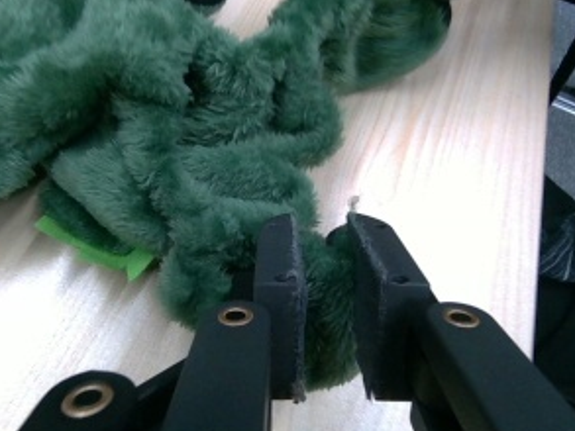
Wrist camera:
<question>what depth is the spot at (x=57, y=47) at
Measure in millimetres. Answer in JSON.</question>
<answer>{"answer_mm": 114}</answer>
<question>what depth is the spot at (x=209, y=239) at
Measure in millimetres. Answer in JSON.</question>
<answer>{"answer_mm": 94}</answer>
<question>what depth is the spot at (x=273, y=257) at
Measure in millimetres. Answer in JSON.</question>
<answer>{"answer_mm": 84}</answer>
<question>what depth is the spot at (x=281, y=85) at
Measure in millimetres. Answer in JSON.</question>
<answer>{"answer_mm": 126}</answer>
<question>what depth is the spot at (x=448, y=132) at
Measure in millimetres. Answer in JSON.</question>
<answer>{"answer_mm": 203}</answer>
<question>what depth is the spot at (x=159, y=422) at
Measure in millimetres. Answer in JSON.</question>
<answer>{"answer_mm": 63}</answer>
